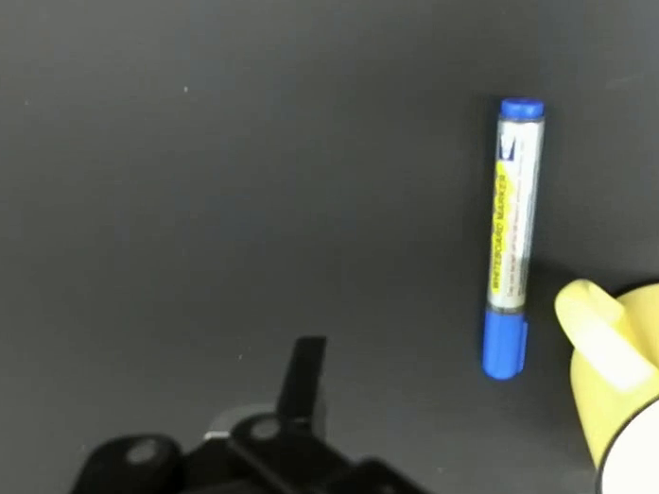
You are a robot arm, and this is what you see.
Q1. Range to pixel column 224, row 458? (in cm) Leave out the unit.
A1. 11

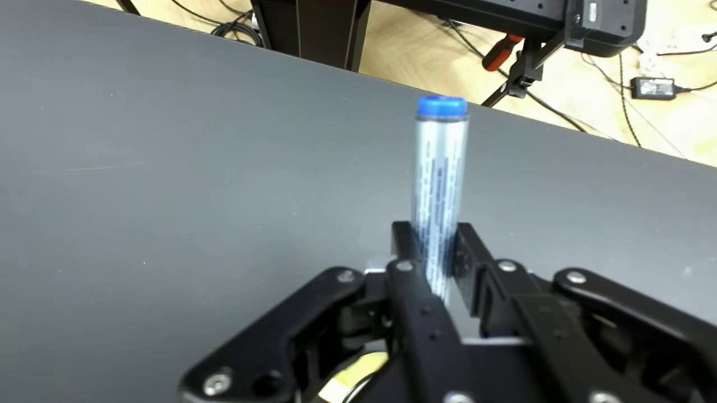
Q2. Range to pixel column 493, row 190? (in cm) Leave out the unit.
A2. 42

